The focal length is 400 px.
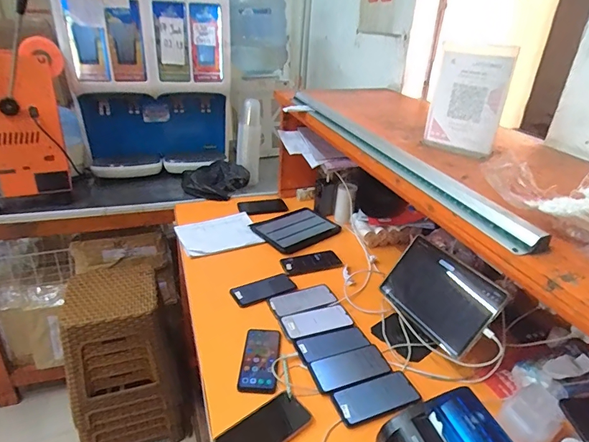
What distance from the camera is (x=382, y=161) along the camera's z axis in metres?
1.213

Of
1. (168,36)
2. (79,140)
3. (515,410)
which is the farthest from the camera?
(79,140)

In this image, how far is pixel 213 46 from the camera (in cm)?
148.6

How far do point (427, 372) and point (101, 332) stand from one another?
3.086 ft

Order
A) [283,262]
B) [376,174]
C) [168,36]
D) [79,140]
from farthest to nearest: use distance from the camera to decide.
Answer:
1. [79,140]
2. [168,36]
3. [376,174]
4. [283,262]

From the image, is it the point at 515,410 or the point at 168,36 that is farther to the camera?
the point at 168,36

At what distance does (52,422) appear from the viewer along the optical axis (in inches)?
61.69

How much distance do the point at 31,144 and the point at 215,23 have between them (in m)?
0.739

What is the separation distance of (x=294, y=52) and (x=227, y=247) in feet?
4.764

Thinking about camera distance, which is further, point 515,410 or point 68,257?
point 68,257

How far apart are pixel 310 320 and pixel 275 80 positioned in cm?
124.3

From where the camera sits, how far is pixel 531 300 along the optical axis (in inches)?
28.84

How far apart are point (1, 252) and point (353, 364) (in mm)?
1335

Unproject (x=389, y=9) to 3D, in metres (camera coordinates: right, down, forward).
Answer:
(0.331, -0.732, 1.389)

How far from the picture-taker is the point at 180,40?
1444mm

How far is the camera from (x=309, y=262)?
116.7cm

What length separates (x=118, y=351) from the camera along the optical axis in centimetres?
125.6

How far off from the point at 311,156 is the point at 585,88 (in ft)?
2.384

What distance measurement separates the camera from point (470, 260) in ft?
3.404

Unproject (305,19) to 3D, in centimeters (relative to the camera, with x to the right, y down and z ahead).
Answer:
(5.7, -105.6, 209.8)

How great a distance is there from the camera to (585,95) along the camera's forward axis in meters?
0.857

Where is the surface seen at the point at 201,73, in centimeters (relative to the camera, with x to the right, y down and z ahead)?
(-34.7, -54.9, 149.6)

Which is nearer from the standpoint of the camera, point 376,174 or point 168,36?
point 376,174
